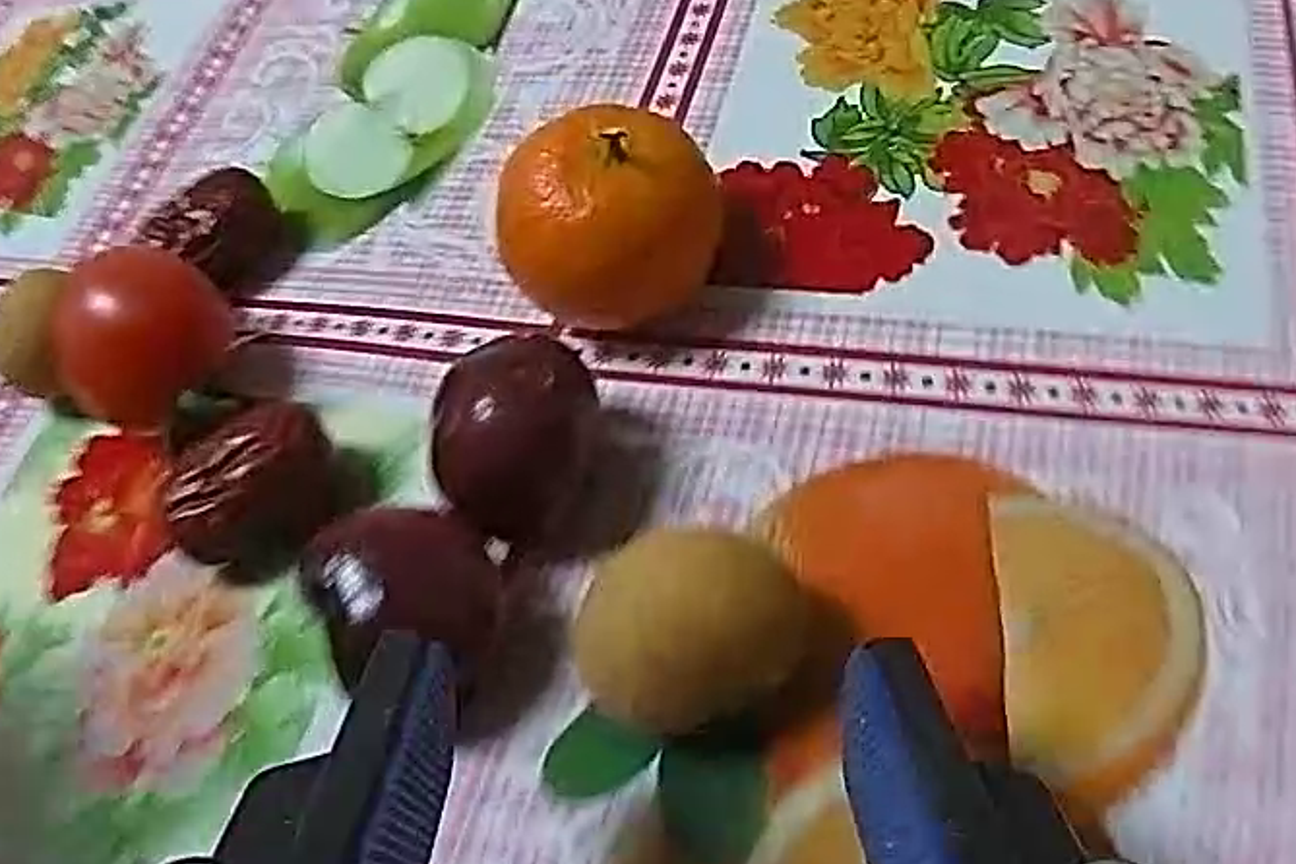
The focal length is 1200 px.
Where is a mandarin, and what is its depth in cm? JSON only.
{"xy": [605, 212], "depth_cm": 17.5}
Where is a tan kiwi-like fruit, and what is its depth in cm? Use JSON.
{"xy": [690, 626], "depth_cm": 13.8}
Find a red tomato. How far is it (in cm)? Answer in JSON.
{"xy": [138, 336], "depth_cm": 18.8}
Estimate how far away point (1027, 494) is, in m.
0.157
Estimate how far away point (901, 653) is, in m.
0.114
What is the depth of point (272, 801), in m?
0.087
